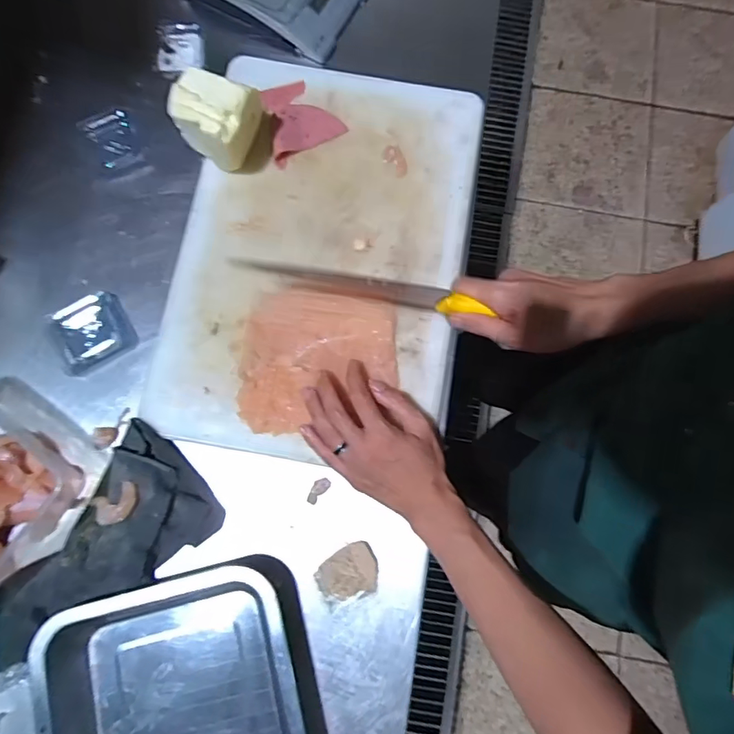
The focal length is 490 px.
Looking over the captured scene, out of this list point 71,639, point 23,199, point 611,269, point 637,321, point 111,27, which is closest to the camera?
point 637,321

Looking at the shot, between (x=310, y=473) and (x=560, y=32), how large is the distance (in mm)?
1833

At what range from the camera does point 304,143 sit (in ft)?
1.803

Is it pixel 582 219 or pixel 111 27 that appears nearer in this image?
pixel 111 27

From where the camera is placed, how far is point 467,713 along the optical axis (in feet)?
4.049

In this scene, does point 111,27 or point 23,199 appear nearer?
point 23,199

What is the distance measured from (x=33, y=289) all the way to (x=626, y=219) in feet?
5.102

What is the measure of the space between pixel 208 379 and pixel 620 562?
394 millimetres

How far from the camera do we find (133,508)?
45.6 cm

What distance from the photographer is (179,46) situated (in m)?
0.581

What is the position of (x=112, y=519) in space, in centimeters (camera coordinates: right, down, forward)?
(-23.6, 14.2, 45.5)

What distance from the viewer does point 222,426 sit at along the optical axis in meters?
0.493

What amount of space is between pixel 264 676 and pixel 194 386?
0.937ft

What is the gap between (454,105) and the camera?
562 millimetres

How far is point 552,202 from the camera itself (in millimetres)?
1511

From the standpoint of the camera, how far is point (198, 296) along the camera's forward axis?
51.5 cm

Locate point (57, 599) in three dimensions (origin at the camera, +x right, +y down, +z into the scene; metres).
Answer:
(-0.282, 0.212, 0.447)

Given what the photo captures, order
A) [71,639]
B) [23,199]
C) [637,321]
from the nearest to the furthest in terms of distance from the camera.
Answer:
[637,321]
[71,639]
[23,199]

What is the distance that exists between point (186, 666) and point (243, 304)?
0.351m

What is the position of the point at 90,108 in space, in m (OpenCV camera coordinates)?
(-0.318, -0.297, 0.564)

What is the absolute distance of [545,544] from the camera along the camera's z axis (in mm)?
429

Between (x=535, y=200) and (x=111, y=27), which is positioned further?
(x=535, y=200)

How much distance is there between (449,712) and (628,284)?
1.241m
